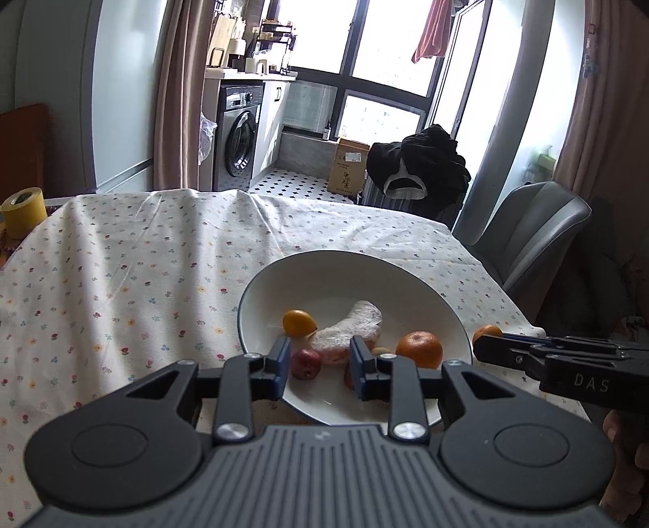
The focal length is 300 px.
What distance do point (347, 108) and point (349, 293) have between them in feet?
8.841

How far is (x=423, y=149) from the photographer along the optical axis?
110.7cm

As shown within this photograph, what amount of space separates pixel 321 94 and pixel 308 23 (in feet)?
2.432

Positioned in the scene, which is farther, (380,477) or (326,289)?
(326,289)

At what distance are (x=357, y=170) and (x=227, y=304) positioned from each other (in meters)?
2.291

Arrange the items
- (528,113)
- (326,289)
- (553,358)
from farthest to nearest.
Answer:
(528,113) → (326,289) → (553,358)

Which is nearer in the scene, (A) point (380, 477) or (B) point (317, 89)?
(A) point (380, 477)

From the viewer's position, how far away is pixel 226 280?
1.021 ft

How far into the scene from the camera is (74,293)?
0.231 metres

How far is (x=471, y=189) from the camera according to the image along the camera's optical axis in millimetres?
1219

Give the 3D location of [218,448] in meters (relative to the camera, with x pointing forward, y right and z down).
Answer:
(0.052, -0.021, 0.037)

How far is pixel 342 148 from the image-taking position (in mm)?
2341

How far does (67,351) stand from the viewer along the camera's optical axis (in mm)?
185

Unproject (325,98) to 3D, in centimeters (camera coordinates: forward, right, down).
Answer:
(248.7, 4.3, -159.7)

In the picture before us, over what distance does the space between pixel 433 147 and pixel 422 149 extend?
0.161 feet

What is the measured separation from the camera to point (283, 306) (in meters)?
0.277

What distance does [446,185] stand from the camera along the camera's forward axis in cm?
112.0

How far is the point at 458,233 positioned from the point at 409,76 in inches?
70.92

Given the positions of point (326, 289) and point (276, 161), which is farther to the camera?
point (276, 161)

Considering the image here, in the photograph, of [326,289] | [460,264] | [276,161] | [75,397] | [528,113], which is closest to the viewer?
[75,397]

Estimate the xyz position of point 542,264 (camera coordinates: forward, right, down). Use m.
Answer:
(0.799, 0.729, -0.020)

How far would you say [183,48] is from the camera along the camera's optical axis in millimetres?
798

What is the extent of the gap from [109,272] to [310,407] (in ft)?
0.844
